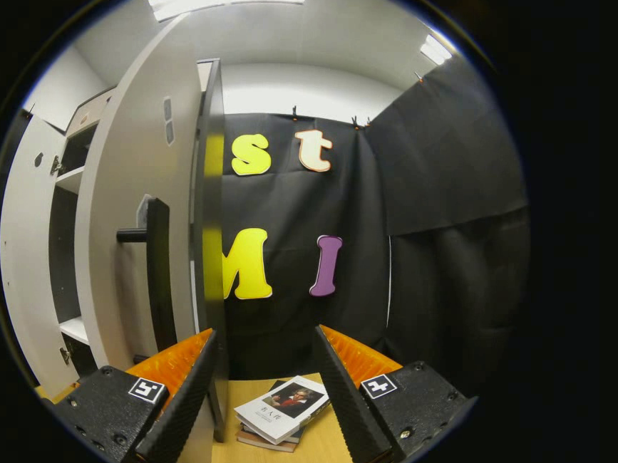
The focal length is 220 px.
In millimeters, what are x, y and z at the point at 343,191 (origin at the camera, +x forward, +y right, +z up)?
(1017, 172, 221)

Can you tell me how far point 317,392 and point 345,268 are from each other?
0.638 metres

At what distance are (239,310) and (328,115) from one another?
49.94 inches

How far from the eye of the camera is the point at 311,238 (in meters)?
0.935

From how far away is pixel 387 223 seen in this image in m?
1.046

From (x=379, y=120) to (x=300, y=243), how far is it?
92.4 cm

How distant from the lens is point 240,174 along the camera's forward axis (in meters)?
0.874

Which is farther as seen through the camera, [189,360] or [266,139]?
[266,139]

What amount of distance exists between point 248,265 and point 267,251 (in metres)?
0.102

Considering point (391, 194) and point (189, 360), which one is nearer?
point (189, 360)

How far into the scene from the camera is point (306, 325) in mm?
880

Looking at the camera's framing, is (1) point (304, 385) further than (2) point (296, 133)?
No

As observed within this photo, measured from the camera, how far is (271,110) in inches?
39.03

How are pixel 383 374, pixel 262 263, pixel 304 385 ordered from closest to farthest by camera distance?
pixel 383 374, pixel 304 385, pixel 262 263

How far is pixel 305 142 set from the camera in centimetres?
100.6

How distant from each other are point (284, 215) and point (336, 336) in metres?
0.802

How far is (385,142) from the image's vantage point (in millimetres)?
1002

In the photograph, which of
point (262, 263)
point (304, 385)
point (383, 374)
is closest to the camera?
point (383, 374)

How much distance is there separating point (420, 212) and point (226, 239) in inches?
33.23

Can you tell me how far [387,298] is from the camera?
3.302ft

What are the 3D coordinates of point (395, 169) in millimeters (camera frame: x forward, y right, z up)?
(971, 455, 363)

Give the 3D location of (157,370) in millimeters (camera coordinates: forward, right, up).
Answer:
(64, -71, -78)

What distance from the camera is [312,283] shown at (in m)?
0.911
